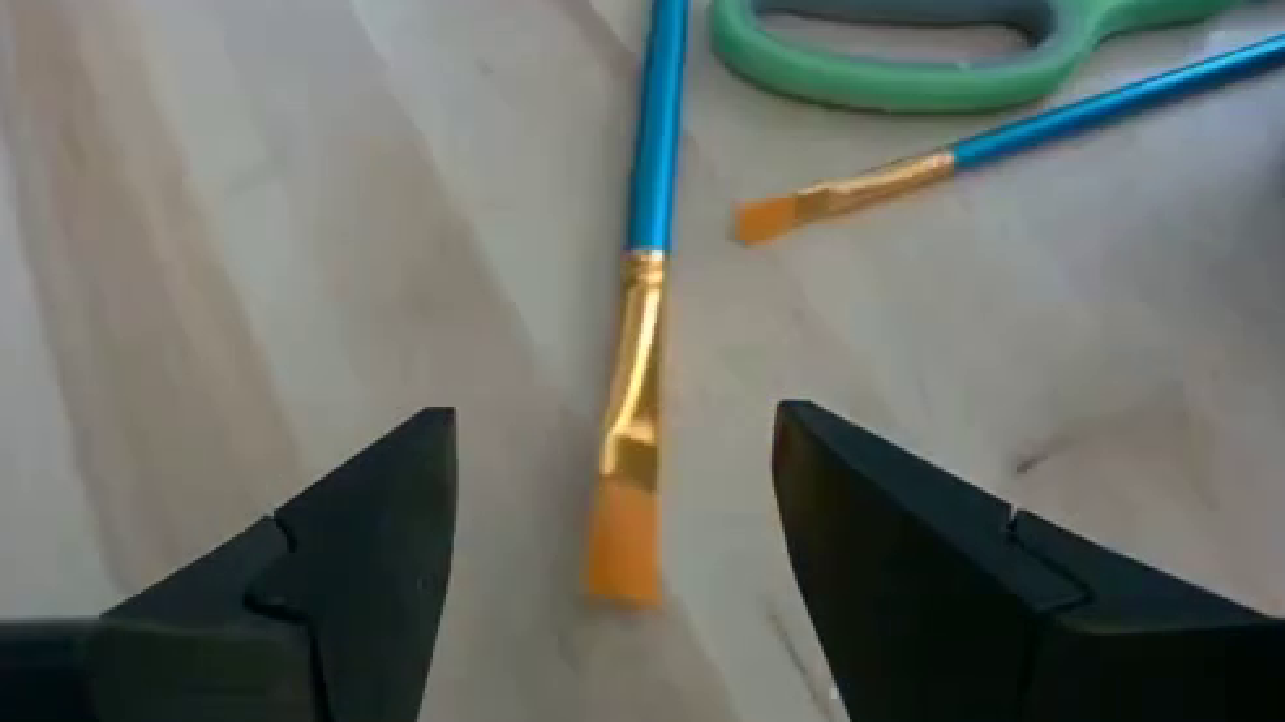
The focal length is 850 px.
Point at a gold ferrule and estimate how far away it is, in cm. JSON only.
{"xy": [629, 454], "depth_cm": 13.2}
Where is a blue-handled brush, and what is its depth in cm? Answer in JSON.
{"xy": [624, 582], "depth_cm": 12.4}
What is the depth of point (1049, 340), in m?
0.14
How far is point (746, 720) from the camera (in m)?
0.12
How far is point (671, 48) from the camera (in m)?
0.17
